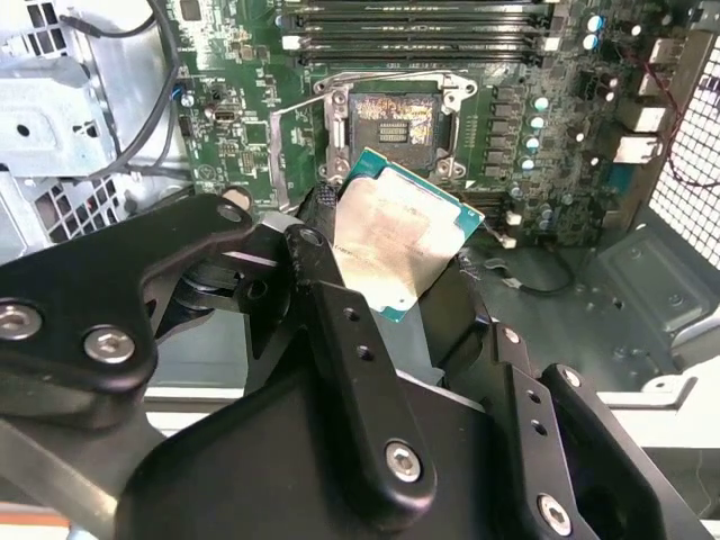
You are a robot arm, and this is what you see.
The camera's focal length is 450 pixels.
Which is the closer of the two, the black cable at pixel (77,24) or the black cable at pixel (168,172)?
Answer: The black cable at pixel (77,24)
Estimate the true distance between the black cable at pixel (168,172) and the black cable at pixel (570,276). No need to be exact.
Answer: Roughly 12 in
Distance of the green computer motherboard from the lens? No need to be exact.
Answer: Roughly 11 in
